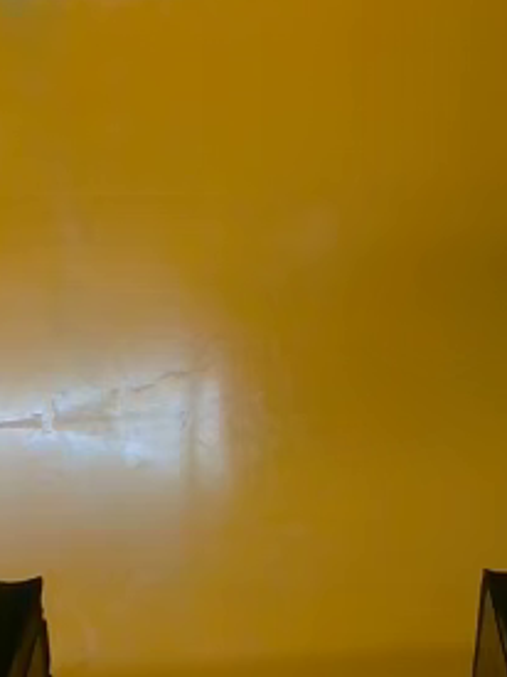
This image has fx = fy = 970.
[request] When you look at this picture and think about how far things are from the camera, which would you say is nearer, the spot at (190, 562) or the spot at (119, 163)?
[reply] spot at (119, 163)
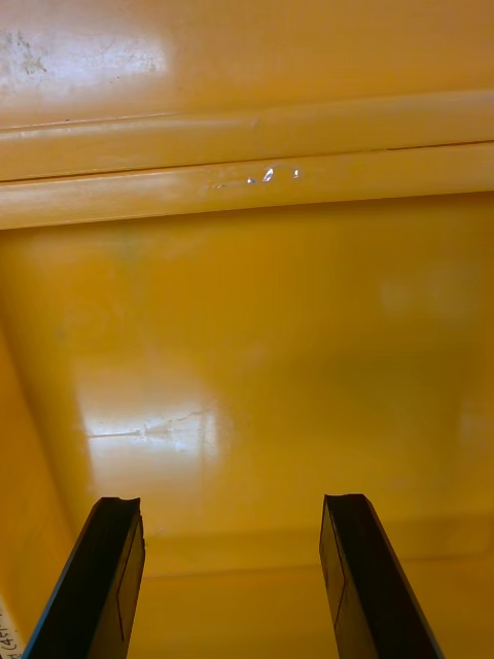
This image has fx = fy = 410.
[request] When you look at this picture and think about how far things are from the camera, which would you say is nearer, the spot at (459, 408) or the spot at (220, 51)?
[reply] spot at (220, 51)
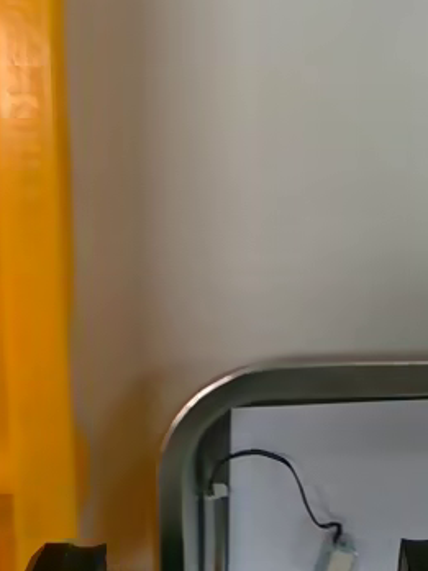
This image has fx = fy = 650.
[request] When you look at this picture and think about how far things are from the camera, which would you say is nearer, the spot at (363, 552) or the spot at (13, 456)?
[reply] spot at (13, 456)
